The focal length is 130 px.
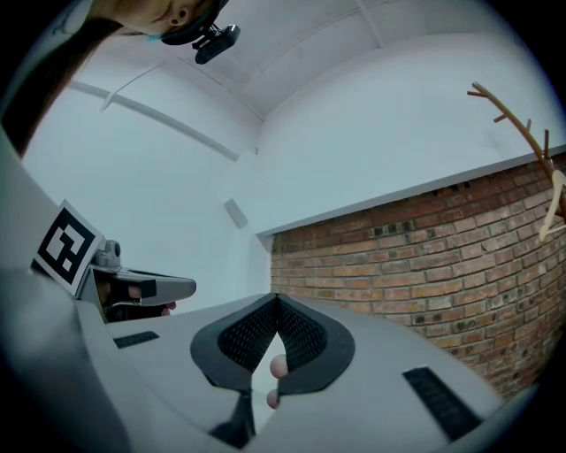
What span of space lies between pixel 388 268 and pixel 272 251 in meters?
0.748

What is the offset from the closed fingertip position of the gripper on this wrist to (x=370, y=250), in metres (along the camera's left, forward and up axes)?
(-0.433, 0.450, -0.068)

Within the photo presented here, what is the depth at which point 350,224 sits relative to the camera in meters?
0.661

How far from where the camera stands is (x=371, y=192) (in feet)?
1.579

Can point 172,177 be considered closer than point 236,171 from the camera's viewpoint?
Yes

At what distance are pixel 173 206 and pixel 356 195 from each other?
99.4 cm

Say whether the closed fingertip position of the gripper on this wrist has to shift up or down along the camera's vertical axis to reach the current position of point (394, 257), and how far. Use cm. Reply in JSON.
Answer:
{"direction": "down", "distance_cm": 8.7}

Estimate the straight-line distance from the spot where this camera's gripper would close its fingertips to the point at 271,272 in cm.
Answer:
89.7

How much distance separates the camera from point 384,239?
526 mm

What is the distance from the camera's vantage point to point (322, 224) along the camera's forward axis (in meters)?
0.781

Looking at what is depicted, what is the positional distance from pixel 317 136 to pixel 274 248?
847 mm

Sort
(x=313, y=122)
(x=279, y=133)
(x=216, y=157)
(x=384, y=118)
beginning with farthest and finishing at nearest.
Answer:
(x=279, y=133), (x=216, y=157), (x=313, y=122), (x=384, y=118)

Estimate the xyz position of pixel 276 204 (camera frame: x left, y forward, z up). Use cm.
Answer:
(2.9, 86.8, 13.4)

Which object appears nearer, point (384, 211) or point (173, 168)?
point (384, 211)

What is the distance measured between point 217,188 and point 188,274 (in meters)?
0.624

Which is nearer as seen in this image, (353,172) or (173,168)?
(353,172)

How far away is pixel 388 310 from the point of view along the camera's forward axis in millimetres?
418

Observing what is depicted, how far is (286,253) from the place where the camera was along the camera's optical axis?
2.969 feet

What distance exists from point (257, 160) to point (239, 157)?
8.47 inches

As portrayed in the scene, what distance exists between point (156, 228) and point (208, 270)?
390mm

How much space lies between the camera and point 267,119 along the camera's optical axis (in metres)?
1.465

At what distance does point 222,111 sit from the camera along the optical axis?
3.364 feet

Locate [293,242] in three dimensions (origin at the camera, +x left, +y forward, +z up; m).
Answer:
(-0.083, 0.894, -0.120)

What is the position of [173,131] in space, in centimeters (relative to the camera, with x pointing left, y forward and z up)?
(80.8, 72.2, 71.0)

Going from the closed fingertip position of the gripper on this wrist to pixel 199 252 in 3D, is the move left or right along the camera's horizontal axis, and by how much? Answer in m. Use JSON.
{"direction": "left", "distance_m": 0.494}

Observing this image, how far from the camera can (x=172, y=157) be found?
2.332ft

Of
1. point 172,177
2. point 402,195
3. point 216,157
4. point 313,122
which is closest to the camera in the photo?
point 402,195
